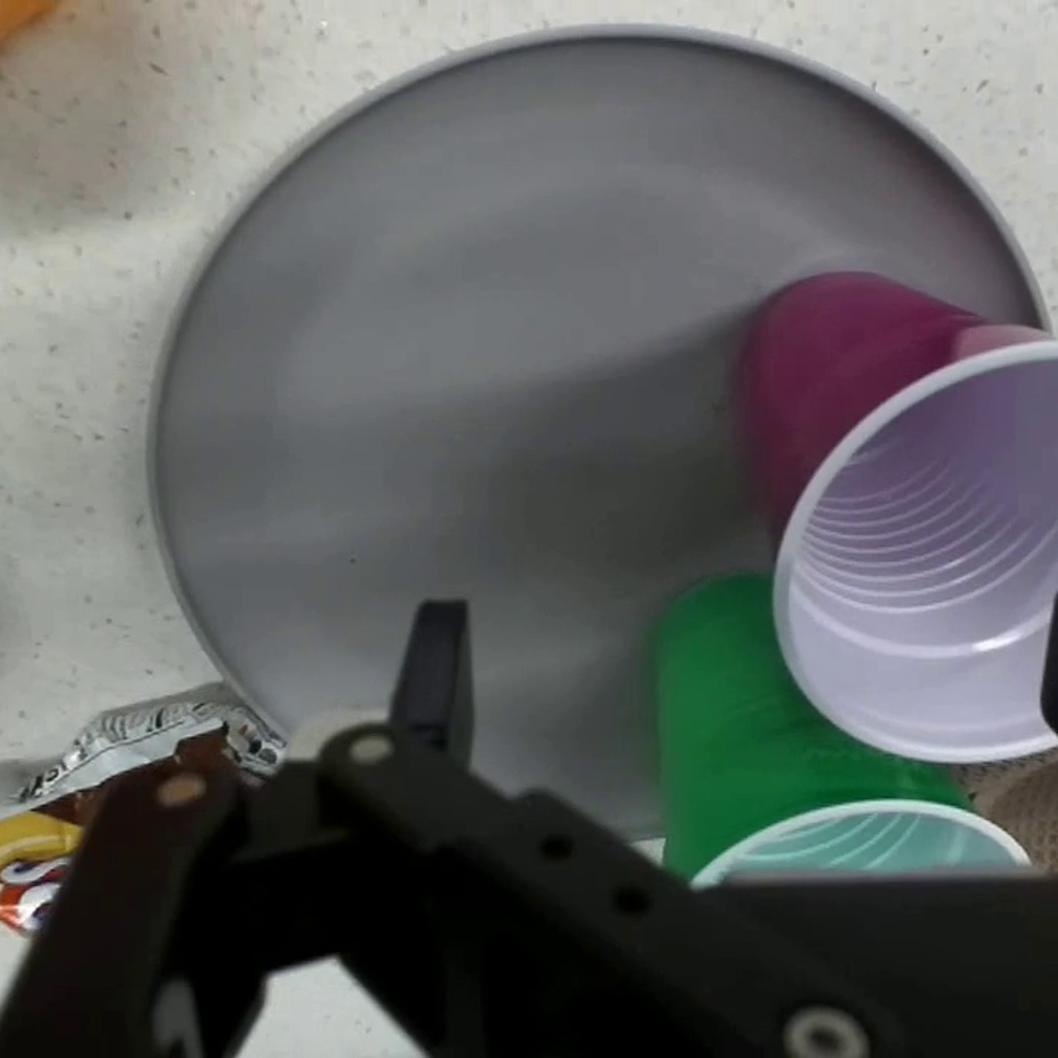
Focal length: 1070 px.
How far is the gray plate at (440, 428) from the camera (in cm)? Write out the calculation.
True size: about 25.1 cm
Opposite edges: (293, 725), (798, 59)
Size in pixels = sqrt((798 - 293)^2 + (725 - 59)^2) = 836 px
Distance from the camera = focal length * true size / size in pixels = 1070 * 25.1 / 836 = 32.1 cm
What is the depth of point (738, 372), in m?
0.304
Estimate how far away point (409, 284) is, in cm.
29.4
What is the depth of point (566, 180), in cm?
28.1
